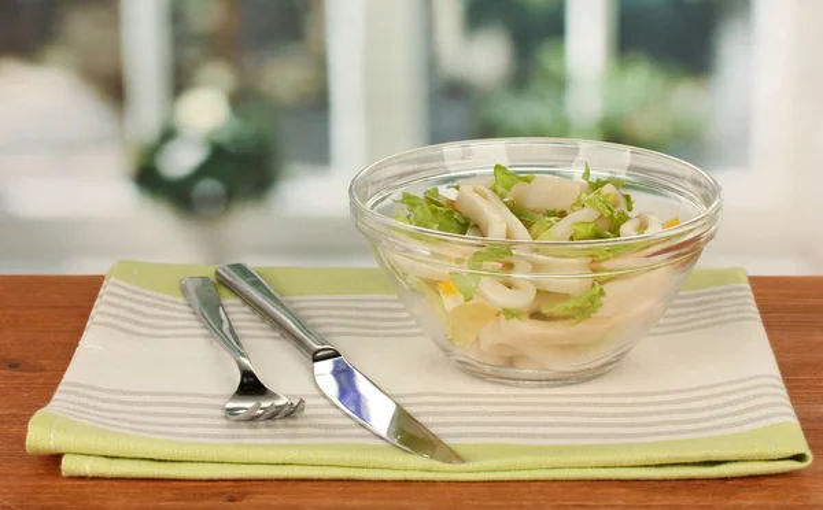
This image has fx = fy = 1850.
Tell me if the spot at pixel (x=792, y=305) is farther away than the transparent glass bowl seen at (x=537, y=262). yes
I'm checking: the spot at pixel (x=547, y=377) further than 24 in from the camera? yes
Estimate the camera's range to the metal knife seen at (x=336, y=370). around 88.6 cm
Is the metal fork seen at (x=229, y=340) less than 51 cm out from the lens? no
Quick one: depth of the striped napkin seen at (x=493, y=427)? around 83.2 cm
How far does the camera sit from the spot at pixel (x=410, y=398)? around 86.2 cm
